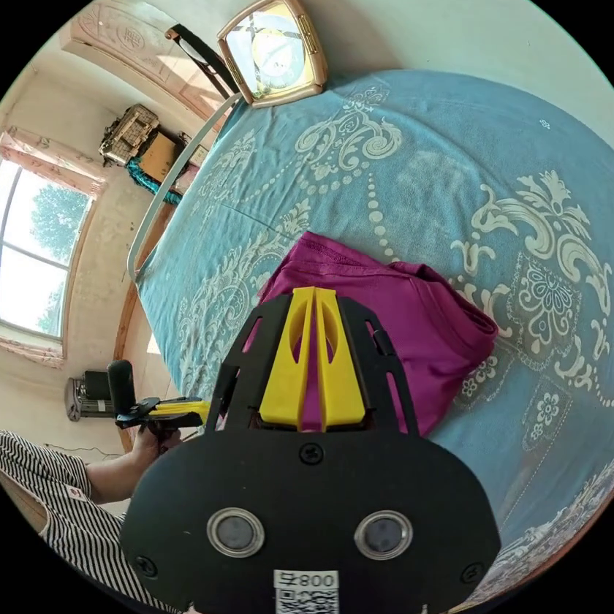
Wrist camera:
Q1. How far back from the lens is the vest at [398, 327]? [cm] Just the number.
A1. 18.7

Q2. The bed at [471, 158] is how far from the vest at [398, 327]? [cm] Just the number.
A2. 26.4

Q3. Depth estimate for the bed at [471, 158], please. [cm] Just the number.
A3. 17.8

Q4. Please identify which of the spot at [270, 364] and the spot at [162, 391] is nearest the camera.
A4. spot at [270, 364]

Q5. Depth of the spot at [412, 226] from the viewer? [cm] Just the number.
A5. 22.1

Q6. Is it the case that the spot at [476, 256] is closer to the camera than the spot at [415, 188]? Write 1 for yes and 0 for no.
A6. 1

